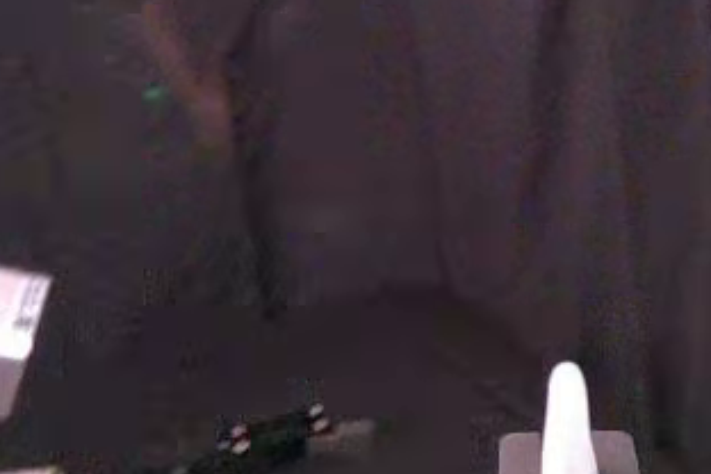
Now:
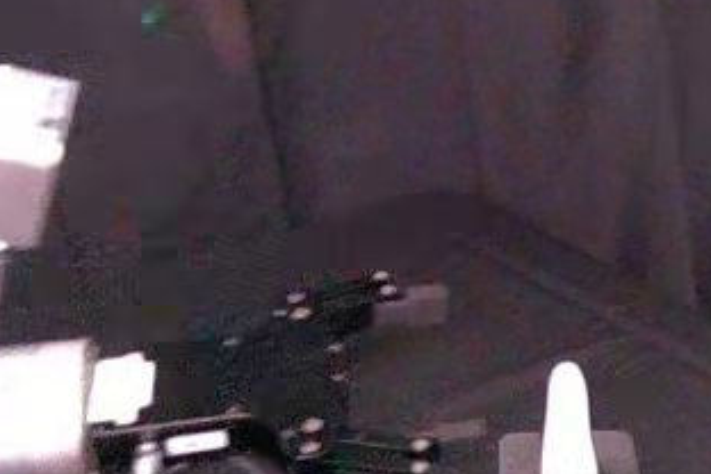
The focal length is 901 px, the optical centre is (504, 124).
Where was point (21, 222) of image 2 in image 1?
[0, 398]
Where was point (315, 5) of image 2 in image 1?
[296, 113]
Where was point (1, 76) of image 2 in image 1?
out of view
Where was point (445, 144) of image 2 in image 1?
[414, 240]
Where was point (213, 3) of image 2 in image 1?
[201, 110]
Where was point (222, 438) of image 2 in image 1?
out of view
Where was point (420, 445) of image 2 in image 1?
out of view
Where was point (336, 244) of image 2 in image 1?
[305, 335]
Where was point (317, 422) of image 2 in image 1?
out of view
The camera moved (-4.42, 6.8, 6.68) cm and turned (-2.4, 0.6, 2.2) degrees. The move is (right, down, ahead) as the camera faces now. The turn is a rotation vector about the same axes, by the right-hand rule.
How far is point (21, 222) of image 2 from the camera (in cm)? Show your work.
Match in image 1: (0, 398)
Lens distortion: small
With the camera's turn undone = (0, 398) rotated by (2.4, -0.6, -2.2) degrees = (4, 378)
Parallax in y = 378 - 222 = 156 px
Pixels from centre = 378 - 124 = 254 px
Depth = (focal length * move down - pixels from centre * move ahead) / parallax = (901 * 6.8 - 254 * 6.68) / 156 = (6126.8 - 1696.72) / 156 = 4430.08 / 156 = 28.4 cm
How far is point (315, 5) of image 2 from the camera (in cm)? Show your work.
Match in image 1: (296, 113)
Lens distortion: small
With the camera's turn undone = (296, 113) rotated by (2.4, -0.6, -2.2) degrees = (285, 83)
Parallax in y = 83 - 5 = 78 px
Pixels from centre = 83 - 124 = -41 px
Depth = (focal length * move down - pixels from centre * move ahead) / parallax = (901 * 6.8 - (-41) * 6.68) / 78 = (6126.8 - (-273.88)) / 78 = 6400.68 / 78 = 82.1 cm
